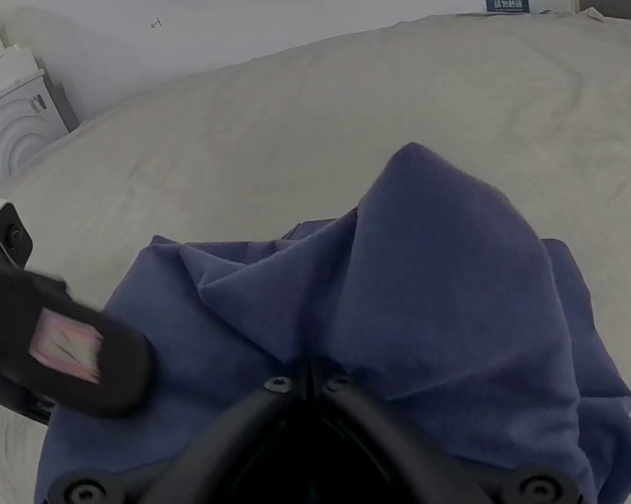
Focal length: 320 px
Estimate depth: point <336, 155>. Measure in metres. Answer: 0.247 metres
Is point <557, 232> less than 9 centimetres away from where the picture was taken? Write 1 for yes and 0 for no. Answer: 0
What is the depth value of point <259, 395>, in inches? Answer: 3.2 inches
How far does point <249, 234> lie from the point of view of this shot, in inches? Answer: 8.0 inches
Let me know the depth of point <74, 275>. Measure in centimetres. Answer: 22.3 centimetres
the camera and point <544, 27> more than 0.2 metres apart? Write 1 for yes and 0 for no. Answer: 1
